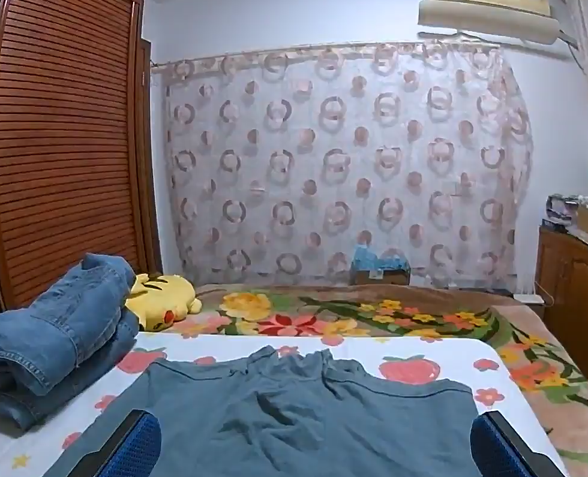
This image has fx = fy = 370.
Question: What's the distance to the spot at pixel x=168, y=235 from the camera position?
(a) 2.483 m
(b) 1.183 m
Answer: a

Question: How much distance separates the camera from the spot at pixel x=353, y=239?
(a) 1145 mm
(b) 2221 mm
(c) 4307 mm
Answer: b

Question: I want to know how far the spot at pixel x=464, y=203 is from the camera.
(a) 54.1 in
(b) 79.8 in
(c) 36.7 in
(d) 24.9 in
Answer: b

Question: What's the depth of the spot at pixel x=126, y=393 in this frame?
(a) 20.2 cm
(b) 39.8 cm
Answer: b

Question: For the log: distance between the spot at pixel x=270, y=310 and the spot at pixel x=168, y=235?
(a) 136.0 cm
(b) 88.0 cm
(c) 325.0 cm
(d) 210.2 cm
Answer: a

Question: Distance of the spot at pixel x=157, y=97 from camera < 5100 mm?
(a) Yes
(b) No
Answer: a

